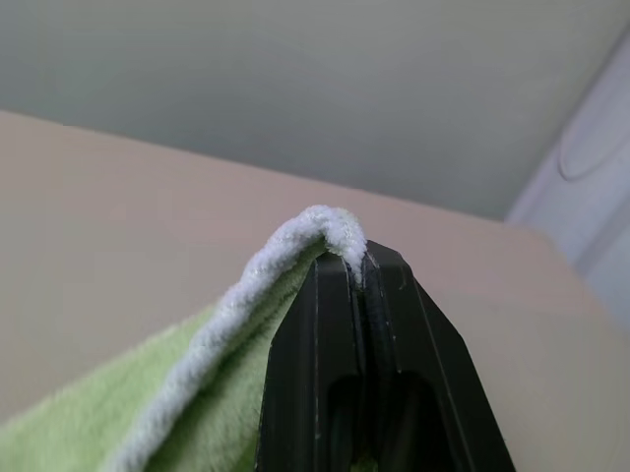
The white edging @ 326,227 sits 9 cm from the camera.
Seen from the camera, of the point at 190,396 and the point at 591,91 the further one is the point at 591,91.
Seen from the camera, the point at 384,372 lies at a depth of 6 cm.
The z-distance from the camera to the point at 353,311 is 7 cm.
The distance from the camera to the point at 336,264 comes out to 8 cm.
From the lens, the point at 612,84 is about 68 cm away.
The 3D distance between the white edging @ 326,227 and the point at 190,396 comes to 5 cm.
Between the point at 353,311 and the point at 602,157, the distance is 82 cm.
